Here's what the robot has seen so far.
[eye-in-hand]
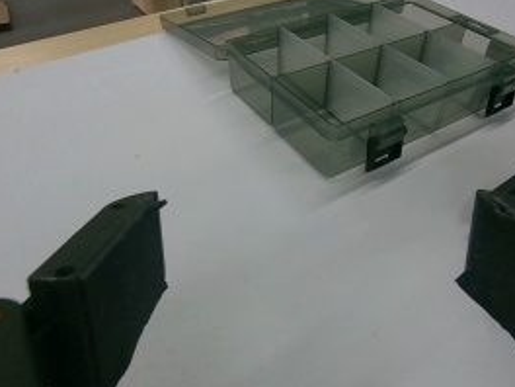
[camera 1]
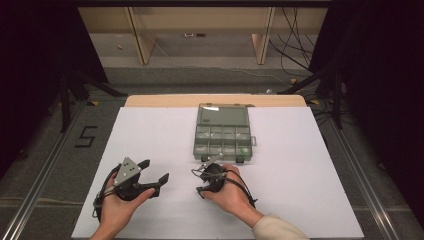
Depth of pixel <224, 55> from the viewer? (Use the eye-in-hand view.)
33.4 cm
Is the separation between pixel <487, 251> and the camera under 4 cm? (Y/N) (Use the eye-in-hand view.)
N
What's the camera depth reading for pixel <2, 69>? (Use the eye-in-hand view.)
40.1 cm
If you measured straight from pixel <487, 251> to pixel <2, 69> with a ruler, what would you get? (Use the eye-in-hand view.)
44.1 cm
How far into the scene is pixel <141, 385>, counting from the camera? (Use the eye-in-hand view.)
17.5 cm
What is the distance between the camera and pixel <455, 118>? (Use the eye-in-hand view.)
29.5 cm
